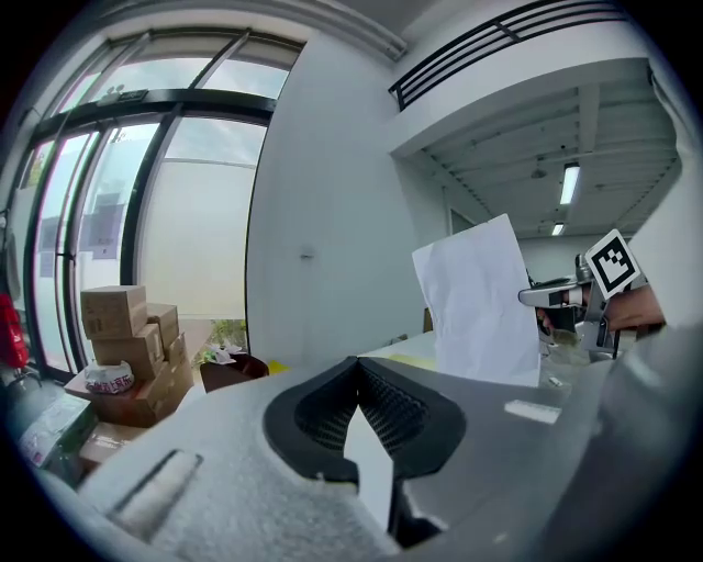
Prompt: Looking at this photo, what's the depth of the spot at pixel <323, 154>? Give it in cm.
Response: approx. 110 cm

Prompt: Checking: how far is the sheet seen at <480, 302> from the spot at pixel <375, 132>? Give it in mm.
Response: approx. 1916 mm

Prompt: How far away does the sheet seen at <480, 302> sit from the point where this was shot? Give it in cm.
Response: approx. 26 cm

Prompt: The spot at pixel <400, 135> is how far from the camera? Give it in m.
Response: approx. 1.35 m

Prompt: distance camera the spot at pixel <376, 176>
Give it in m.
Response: approx. 1.39 m

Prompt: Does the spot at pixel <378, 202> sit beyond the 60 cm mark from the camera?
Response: yep

